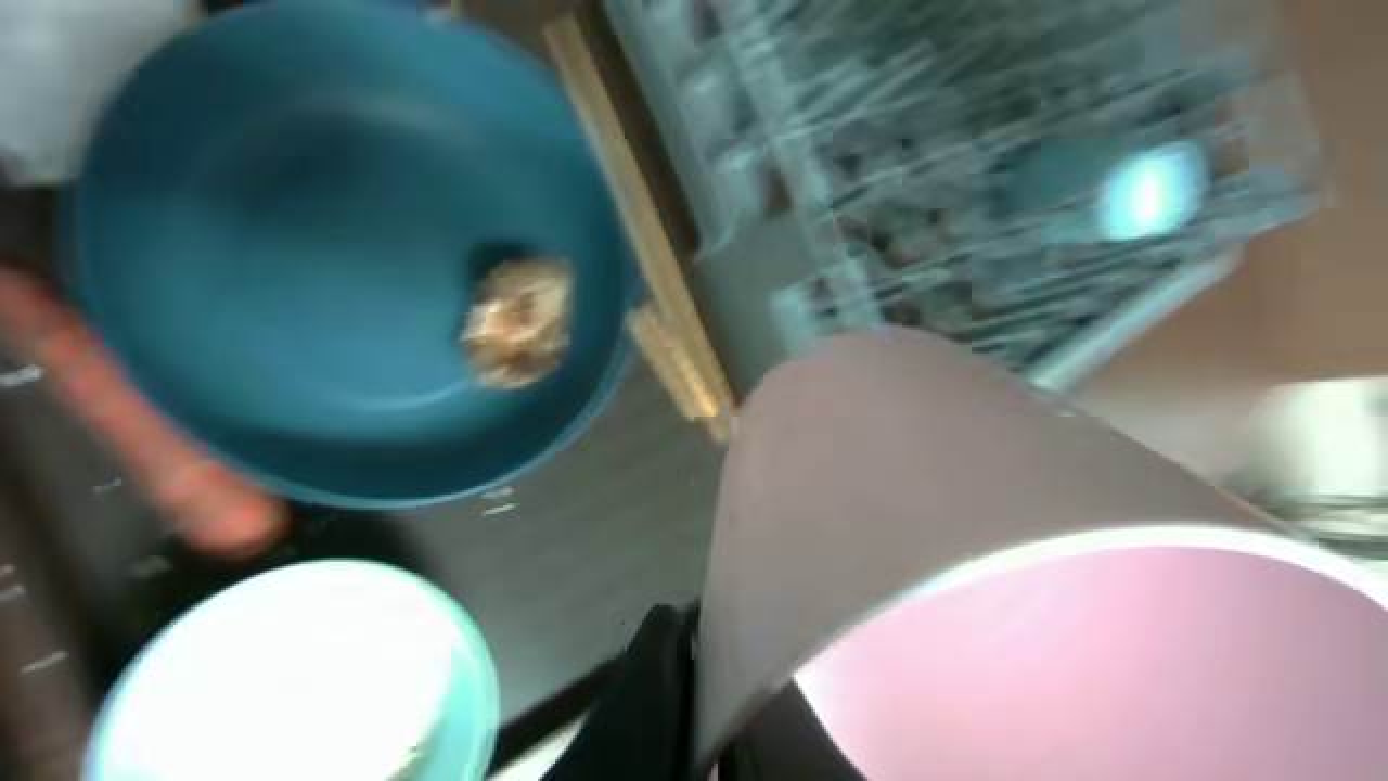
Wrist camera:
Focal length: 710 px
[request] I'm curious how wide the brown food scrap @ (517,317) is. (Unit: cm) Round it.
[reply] 5 cm, roughly.
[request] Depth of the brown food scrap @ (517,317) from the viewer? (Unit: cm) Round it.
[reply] Its depth is about 32 cm.
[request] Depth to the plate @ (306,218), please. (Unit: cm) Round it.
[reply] Looks like 30 cm.
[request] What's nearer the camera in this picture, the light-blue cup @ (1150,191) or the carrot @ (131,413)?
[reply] Looks like the carrot.
